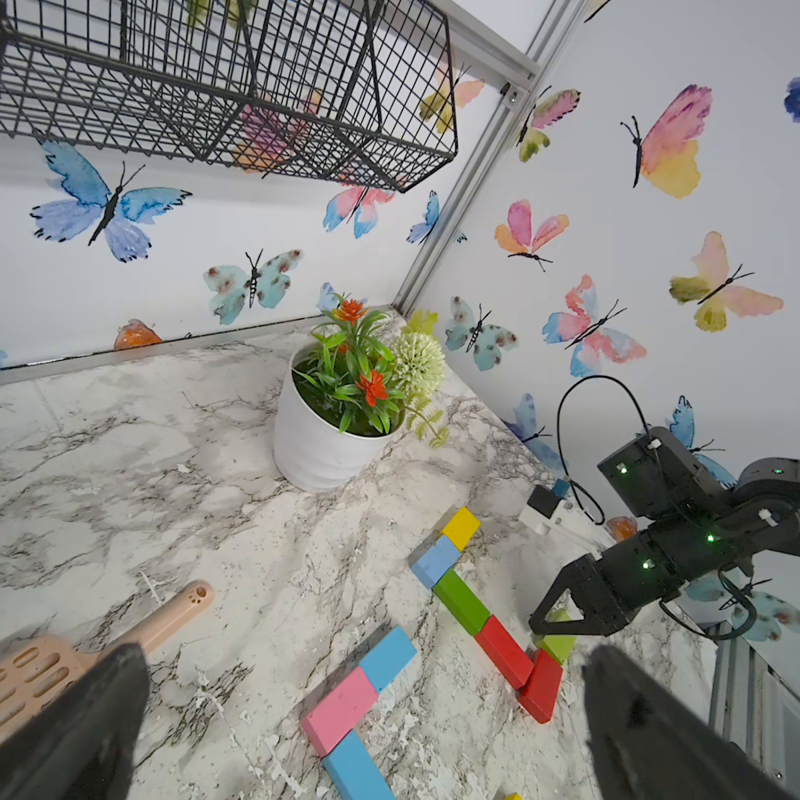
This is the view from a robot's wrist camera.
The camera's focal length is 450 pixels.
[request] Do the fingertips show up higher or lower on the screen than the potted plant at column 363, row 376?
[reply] Lower
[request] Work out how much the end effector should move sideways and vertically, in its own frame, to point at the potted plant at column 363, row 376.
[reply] Right by 1 mm; down by 68 mm
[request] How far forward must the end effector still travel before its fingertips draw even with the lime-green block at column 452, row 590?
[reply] 281 mm
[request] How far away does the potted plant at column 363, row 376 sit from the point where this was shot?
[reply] 397 mm
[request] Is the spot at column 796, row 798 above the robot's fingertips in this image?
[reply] No
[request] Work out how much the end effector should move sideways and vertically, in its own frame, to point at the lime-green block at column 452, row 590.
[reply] Right by 95 mm; down by 289 mm
